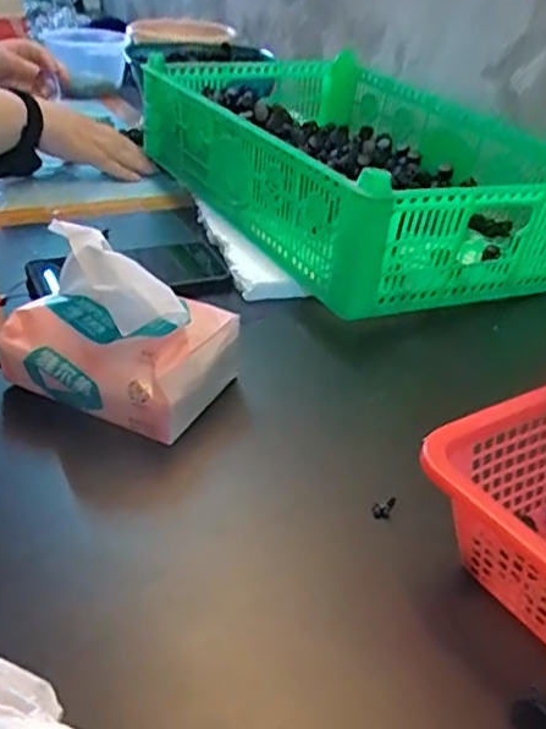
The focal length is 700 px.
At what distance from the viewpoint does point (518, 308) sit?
62.5cm

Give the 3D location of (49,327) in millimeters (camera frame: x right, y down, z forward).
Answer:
(-143, -23, 446)

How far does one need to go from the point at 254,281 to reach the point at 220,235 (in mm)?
99

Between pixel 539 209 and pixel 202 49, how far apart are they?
0.67m

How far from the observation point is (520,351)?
0.57m

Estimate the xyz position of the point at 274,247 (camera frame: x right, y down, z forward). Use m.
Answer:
(0.001, -0.107, 0.657)

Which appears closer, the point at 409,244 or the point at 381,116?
the point at 409,244

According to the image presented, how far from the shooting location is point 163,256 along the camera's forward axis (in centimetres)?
65.9

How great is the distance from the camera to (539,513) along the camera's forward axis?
39.9 centimetres

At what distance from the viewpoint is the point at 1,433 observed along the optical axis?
0.45 meters

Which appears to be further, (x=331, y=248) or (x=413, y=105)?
(x=413, y=105)

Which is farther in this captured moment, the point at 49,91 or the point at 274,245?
the point at 49,91

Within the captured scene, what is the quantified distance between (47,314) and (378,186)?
0.810 feet

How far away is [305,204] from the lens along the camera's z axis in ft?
1.95

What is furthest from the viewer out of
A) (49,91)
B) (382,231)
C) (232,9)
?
(232,9)

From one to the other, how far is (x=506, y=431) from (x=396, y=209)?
0.22 m

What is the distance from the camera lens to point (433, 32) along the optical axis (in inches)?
35.78

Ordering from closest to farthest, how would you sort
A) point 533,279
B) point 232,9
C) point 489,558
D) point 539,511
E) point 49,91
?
1. point 489,558
2. point 539,511
3. point 533,279
4. point 49,91
5. point 232,9

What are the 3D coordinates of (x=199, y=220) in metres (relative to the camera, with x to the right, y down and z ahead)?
(-0.077, -0.149, 0.745)

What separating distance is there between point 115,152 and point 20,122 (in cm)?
15.3

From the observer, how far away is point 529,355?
57.1 centimetres

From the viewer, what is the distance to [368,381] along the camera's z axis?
529 mm

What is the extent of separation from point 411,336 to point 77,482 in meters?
0.29
